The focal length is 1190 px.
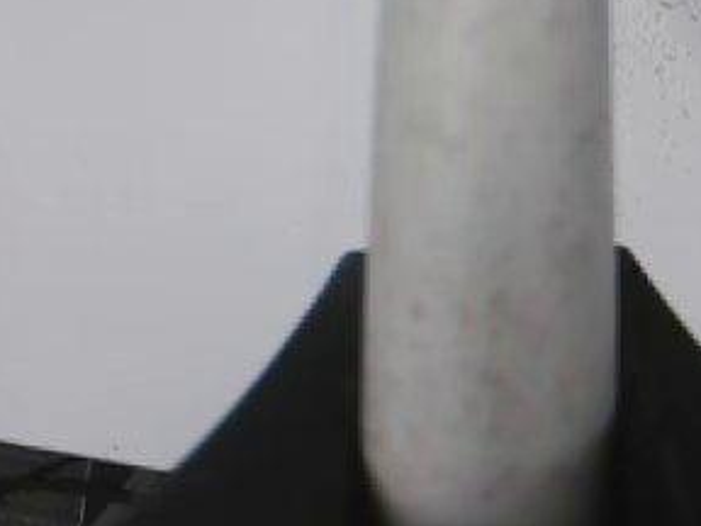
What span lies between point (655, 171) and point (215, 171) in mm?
117

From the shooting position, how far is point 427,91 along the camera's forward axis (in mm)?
86

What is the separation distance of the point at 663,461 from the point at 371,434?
0.074 ft

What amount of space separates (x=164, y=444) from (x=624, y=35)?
162 mm

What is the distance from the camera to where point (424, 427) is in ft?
0.29

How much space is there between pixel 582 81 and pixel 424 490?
0.03 metres

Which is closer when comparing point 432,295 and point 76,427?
point 432,295

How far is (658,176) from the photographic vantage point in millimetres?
286

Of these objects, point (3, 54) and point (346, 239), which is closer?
point (346, 239)

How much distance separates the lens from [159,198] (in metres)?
0.33

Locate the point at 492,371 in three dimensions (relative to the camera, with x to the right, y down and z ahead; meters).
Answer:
(0.010, 0.008, 0.086)

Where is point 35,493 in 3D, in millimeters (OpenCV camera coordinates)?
(-297, 215, 1245)

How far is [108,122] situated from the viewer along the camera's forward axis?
1.101 ft

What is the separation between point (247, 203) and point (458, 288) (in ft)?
0.79

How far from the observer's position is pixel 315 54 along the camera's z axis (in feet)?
1.03

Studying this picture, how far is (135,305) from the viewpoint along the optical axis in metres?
0.34

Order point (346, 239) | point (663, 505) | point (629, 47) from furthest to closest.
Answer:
point (346, 239), point (629, 47), point (663, 505)

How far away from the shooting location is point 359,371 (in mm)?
99

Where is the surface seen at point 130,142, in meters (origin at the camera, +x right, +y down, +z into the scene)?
(-0.059, -0.033, 0.334)

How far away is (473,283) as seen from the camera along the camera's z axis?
8.6 cm

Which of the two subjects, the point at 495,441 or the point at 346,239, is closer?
the point at 495,441

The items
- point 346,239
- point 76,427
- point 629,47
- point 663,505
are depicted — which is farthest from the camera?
point 76,427
